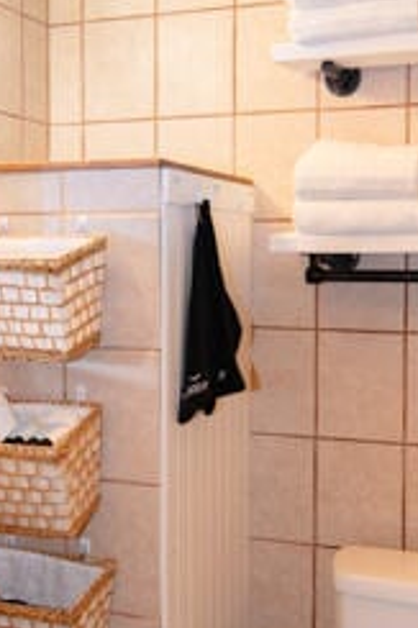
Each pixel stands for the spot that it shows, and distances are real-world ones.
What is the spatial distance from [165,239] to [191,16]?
0.82 m

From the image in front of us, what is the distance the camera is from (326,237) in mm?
1917

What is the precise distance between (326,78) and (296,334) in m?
0.61

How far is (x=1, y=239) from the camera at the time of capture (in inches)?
67.2

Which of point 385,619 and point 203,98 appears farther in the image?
point 203,98

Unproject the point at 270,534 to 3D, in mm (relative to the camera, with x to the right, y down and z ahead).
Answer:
(151, 541, 2246)

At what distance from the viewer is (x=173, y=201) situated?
1.71 meters

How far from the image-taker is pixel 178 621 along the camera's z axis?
1825 millimetres

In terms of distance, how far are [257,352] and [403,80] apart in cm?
73

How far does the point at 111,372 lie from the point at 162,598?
0.45m

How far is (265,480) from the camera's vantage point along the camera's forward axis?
88.2 inches

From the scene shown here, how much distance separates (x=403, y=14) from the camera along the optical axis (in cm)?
186

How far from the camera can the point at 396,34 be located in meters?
1.88

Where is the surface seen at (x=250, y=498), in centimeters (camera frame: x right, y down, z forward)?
(10, 46, 225)

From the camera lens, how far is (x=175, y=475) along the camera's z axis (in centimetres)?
179

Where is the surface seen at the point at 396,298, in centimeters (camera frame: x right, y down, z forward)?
(43, -4, 211)

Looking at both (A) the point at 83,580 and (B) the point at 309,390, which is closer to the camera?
(A) the point at 83,580

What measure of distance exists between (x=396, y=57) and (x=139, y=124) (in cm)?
70

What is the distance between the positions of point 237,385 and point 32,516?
516 millimetres

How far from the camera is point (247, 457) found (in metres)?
2.23

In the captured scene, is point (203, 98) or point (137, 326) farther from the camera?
point (203, 98)
